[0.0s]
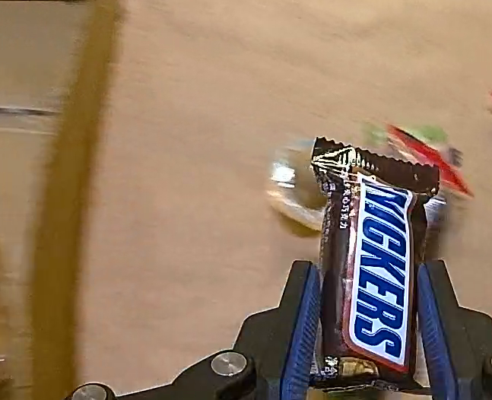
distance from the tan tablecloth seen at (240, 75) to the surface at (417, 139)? 0.098 m
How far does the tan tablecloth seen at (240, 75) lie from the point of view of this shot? 0.240 m
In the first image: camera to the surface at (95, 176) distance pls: 0.218 m
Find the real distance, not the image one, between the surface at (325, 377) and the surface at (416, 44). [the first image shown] 0.217 m
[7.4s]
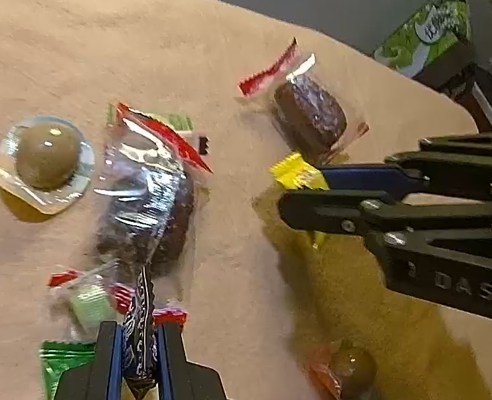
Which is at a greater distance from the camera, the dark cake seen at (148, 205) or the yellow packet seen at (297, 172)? The yellow packet
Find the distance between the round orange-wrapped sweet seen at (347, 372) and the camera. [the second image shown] 0.185 m
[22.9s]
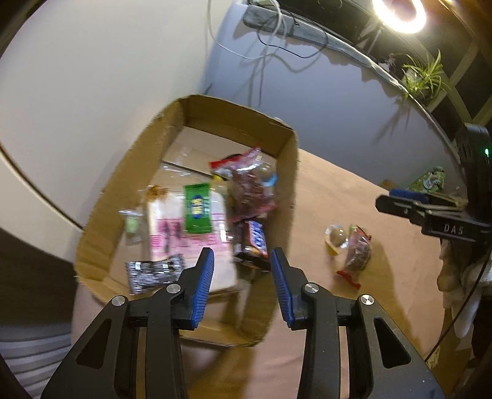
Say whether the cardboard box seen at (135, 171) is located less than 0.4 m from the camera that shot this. Yes
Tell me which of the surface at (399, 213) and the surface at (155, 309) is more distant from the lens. The surface at (399, 213)
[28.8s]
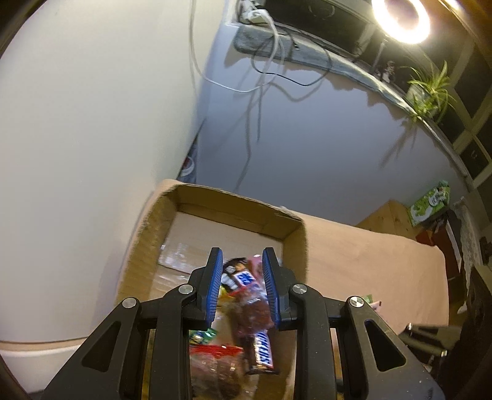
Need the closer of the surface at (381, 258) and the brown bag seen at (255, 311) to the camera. The brown bag seen at (255, 311)
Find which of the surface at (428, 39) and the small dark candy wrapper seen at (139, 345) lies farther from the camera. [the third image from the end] The surface at (428, 39)
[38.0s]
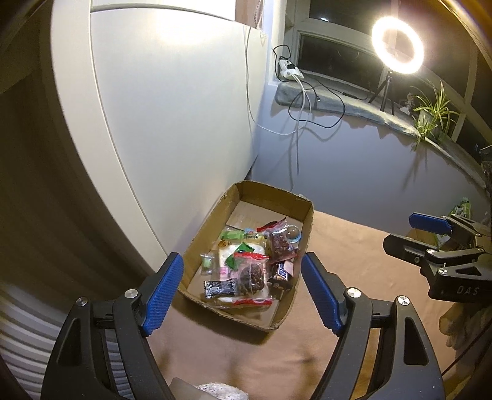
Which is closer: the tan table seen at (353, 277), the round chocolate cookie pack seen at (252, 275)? The round chocolate cookie pack
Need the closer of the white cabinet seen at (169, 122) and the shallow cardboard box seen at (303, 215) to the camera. The white cabinet
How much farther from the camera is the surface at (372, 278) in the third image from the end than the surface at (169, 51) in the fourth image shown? 0.059 m
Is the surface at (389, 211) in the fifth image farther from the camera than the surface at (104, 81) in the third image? Yes
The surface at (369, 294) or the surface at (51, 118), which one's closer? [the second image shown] The surface at (51, 118)
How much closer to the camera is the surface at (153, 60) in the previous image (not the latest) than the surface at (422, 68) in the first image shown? 0.092 m
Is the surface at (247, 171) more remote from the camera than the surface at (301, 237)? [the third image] No
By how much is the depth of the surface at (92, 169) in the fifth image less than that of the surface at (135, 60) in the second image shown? 0.082 m
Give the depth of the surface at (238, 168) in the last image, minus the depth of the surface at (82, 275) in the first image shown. 0.383 m
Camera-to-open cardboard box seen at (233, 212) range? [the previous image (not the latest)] 0.241 m
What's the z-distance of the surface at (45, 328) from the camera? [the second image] 0.128 m
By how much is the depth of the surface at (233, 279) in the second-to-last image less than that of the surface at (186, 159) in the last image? 0.087 m
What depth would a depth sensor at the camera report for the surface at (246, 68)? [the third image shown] 0.514 m
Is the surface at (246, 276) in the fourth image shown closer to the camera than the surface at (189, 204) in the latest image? Yes
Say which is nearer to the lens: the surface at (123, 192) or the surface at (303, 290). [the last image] The surface at (123, 192)
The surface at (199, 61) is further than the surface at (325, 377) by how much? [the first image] 0.133 m
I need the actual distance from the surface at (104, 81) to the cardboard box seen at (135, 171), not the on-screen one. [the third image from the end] 0.108 m
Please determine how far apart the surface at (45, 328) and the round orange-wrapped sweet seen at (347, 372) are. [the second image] 0.142 m
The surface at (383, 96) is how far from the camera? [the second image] 0.356 m
